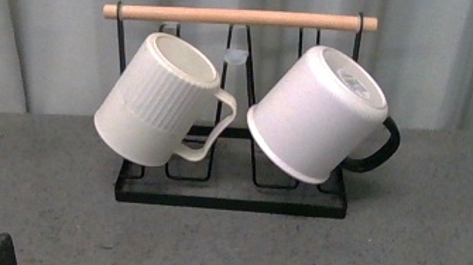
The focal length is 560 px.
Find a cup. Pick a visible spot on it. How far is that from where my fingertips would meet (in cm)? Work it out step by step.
Where the fingertips would meet: at (234, 248), depth ≈ 10.0 cm
Cup: at (168, 83), depth ≈ 46.7 cm
Ahead = object depth - fingertip depth = 46.7 - 10.0 = 36.7 cm
Right of the fingertips ≈ -2.6 cm
Down from the fingertips ≈ -5.5 cm
Total distance = sqrt(ahead^2 + right^2 + down^2) = sqrt(36.7^2 + (-2.6)^2 + (-5.5)^2) = 37.2 cm
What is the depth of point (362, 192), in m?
0.569
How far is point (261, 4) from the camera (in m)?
0.645
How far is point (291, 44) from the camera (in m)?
0.557
